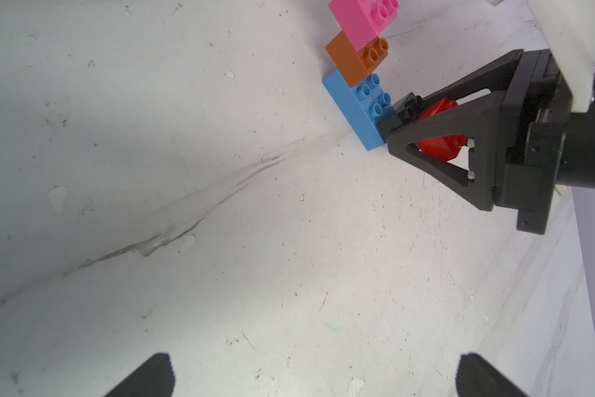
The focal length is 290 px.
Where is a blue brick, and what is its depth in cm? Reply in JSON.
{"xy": [364, 104], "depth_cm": 21.8}
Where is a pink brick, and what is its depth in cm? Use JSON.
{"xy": [364, 7], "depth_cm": 17.8}
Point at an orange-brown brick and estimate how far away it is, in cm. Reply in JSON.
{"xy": [356, 64], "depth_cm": 19.9}
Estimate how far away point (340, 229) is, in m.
0.212
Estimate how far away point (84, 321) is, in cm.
12.4
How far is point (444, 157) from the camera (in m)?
0.208
